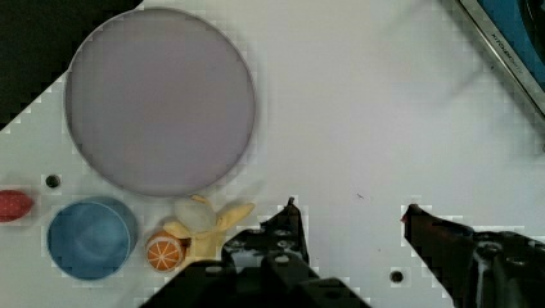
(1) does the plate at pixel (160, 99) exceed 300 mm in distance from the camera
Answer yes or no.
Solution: yes
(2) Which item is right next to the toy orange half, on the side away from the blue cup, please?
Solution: A yellow banana-like toy
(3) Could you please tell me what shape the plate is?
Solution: The plate is round.
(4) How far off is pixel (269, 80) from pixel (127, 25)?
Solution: ~190 mm
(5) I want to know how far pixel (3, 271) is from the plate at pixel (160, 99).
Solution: ~312 mm
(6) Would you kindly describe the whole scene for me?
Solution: A pale tabletop holds a greyish-purple plate, a blue cup and a few small toy foods, including an orange half and a red berry-like piece, all towards the left. Black gripper parts reach in from the bottom edge, and part of a blue object with a metallic edge shows in the top right corner. Much of the right side of the table is empty.
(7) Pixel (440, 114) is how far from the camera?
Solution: ~532 mm
